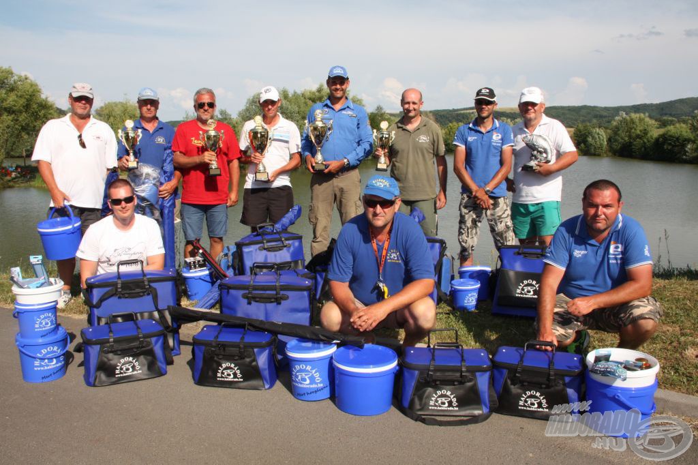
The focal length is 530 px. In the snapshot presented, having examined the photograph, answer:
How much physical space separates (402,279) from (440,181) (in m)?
2.36

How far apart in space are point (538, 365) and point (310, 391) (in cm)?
144

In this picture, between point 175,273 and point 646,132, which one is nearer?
point 175,273

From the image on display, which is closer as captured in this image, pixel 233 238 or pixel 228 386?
pixel 228 386

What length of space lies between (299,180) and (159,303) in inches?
727

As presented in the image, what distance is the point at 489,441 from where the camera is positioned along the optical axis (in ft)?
9.81

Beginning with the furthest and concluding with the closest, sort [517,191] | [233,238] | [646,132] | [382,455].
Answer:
[646,132]
[233,238]
[517,191]
[382,455]

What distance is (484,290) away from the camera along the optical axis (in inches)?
213

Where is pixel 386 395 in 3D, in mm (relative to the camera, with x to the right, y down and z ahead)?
(236, 1019, 3322)

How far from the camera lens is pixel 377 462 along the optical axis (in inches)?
110

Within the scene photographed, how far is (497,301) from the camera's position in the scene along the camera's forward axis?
4844 mm

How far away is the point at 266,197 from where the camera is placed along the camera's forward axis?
5922 millimetres

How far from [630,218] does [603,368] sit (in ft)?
4.09

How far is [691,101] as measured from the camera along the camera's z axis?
77.9 metres

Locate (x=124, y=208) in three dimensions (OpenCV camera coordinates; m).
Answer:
(-1.88, -0.20, 4.46)

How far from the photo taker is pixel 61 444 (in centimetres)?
300

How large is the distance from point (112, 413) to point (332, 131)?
11.6ft

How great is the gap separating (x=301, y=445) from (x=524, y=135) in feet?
13.1

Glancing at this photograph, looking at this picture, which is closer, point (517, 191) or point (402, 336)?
point (402, 336)

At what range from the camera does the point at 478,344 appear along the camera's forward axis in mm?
4316

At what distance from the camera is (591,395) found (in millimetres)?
3127

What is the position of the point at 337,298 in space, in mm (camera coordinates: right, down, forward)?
(-81, 472, 3820)

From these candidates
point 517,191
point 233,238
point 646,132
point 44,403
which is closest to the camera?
point 44,403
